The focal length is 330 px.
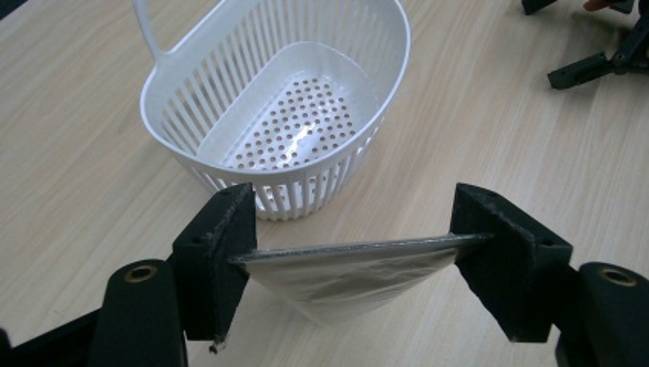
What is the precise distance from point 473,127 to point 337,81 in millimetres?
124

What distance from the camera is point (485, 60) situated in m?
0.314

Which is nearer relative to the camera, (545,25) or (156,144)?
(156,144)

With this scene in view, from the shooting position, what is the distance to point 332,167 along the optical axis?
0.572 feet

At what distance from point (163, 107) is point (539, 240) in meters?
0.182

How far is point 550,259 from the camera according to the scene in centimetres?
6.6

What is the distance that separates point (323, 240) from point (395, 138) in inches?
4.15

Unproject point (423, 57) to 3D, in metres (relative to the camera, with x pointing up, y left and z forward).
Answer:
(0.120, -0.093, 0.313)

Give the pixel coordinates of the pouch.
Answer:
[345,277]

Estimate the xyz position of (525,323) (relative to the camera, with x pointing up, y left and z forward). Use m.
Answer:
(-0.030, -0.043, 0.071)

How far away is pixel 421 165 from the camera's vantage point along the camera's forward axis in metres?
0.269

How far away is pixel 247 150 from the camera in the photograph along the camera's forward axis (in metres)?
0.264

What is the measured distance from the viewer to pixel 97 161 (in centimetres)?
26.1

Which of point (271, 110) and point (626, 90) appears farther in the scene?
point (626, 90)

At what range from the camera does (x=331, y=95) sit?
287mm

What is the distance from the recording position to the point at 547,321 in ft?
0.231

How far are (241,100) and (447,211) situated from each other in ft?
0.590

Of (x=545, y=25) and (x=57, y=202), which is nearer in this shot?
(x=57, y=202)
